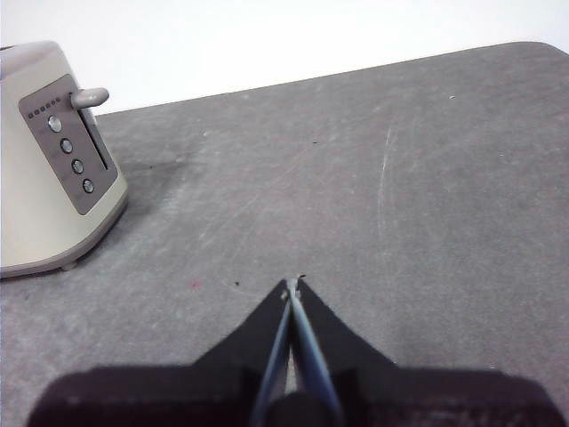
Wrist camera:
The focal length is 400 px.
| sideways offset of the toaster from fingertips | left 19.7cm |
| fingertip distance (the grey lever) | 32.7cm |
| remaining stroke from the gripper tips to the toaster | 23.0cm |
